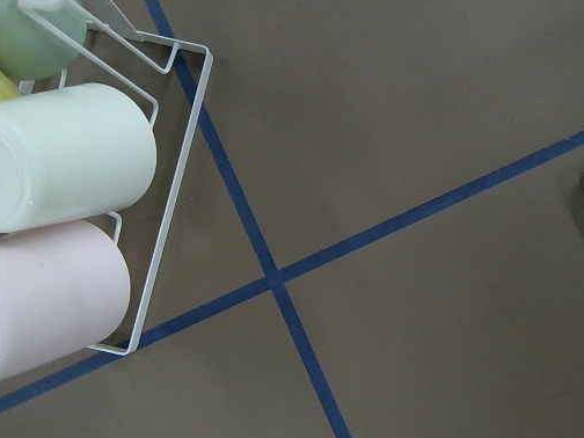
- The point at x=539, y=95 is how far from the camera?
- 38.4 cm
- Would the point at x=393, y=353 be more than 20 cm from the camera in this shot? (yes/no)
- Yes
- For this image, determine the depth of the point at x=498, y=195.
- 38.0 cm
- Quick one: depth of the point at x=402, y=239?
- 38.4 cm
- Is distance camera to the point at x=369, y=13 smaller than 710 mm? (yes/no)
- Yes
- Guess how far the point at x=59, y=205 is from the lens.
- 26.2 cm
